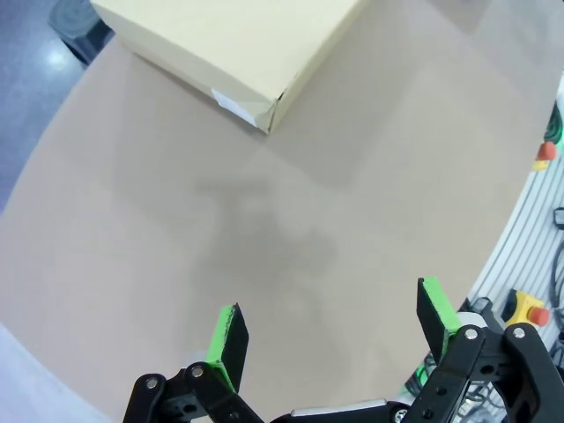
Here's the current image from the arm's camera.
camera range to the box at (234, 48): 22.8 cm
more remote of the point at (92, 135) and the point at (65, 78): The point at (65, 78)
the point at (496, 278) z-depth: 53.6 cm
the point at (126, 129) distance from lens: 33.3 cm
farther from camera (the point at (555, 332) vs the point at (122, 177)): The point at (555, 332)
